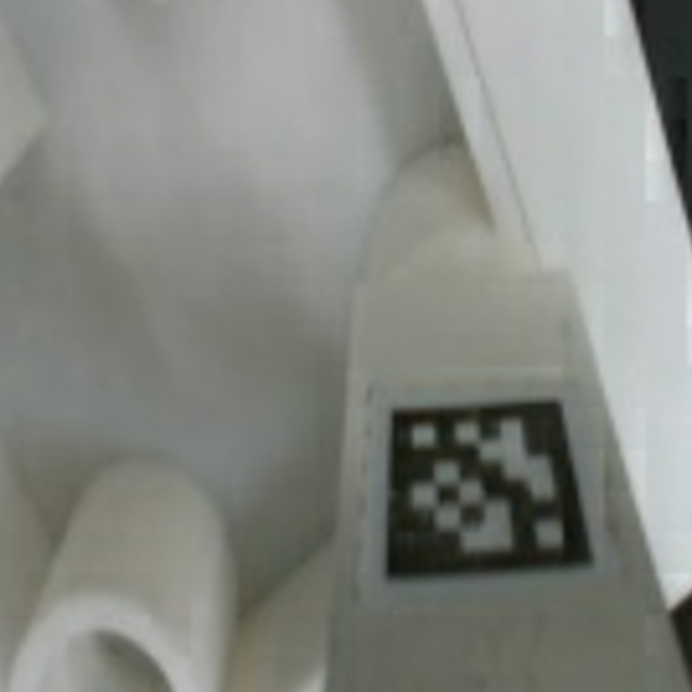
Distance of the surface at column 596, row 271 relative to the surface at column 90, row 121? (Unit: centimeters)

Roughly 8.8 centimeters in a straight line.

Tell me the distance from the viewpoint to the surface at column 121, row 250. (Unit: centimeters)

Somewhere near 15.5 centimeters.

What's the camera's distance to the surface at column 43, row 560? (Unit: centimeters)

Its depth is about 16.6 centimeters.

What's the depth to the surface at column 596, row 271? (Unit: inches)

4.7 inches or so.

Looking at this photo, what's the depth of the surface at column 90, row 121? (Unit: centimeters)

It's about 14.9 centimeters away.

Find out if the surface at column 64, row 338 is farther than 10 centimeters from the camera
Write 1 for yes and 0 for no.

1

